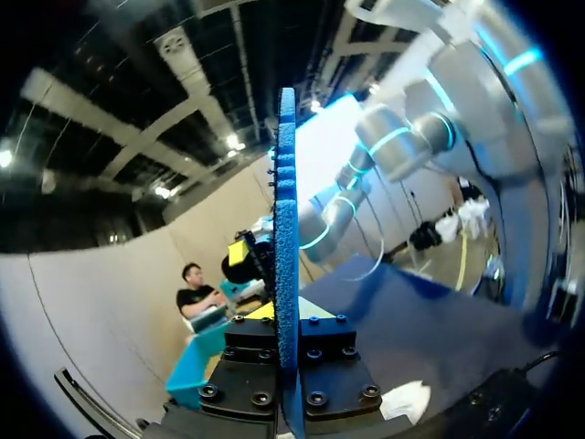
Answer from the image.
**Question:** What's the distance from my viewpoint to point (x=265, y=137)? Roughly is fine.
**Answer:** Depth: 5.6 m.

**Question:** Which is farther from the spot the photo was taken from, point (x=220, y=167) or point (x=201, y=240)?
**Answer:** That would be point (x=220, y=167).

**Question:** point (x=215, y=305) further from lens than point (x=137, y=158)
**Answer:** no

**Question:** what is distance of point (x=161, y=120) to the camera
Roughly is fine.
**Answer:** It's roughly 2.9 m from the lens.

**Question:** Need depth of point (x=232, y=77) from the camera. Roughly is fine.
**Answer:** About 3.1 m.

